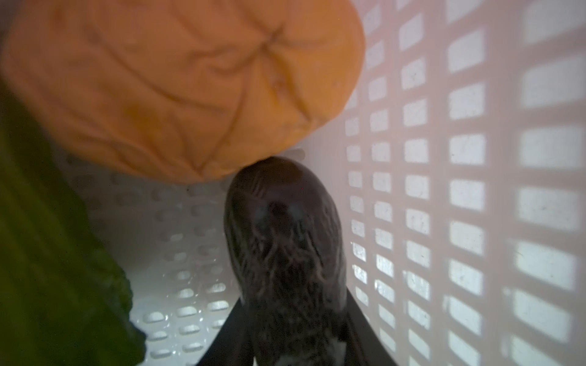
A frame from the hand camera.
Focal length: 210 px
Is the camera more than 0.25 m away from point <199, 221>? no
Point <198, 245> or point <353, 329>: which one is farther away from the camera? point <198, 245>
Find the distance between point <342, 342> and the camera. approximately 0.063 m
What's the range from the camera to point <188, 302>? approximately 0.104 m
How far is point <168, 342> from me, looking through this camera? approximately 0.105 m
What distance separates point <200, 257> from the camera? approximately 0.103 m
